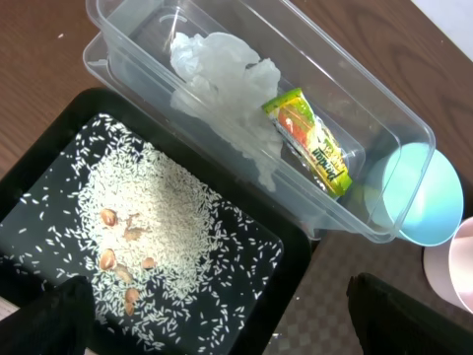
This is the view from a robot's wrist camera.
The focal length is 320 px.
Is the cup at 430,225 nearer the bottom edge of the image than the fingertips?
No.
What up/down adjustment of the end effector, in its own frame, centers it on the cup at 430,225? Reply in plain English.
The up/down offset of the cup at 430,225 from the tool axis, in the end effector's frame, is 14.9 centimetres down.
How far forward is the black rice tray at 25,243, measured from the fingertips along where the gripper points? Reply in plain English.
Still 15.9 centimetres.
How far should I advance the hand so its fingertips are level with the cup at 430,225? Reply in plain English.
25.1 centimetres ahead.
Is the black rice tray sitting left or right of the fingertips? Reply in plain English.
Left, as far as I can tell.
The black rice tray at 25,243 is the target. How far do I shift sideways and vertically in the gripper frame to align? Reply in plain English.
It's 17.3 centimetres left and 10.5 centimetres down in the gripper's frame.
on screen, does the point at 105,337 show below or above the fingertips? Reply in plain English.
In the photo, the point at 105,337 is below the fingertips.
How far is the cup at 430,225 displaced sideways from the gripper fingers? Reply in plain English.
25.7 centimetres right, more or less.
